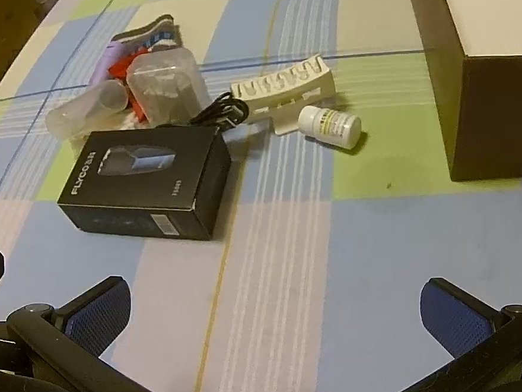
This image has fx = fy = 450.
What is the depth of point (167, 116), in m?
0.382
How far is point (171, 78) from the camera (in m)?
0.354
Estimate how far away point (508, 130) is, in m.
0.264
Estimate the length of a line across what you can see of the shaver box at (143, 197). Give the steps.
Actual size ≈ 8.7 cm
Edges: (141, 236), (147, 128)
Size in the image = √((147 - 141)² + (236 - 128)²) = 108 px
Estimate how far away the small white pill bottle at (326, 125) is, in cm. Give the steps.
Actual size ≈ 5.2 cm
Edges: (298, 118), (360, 134)
Size in the image = √((360 - 298)² + (134 - 118)²) = 64 px
Depth = focal length · actual size / size in the image = 450 · 5.2 / 64 = 36.6 cm
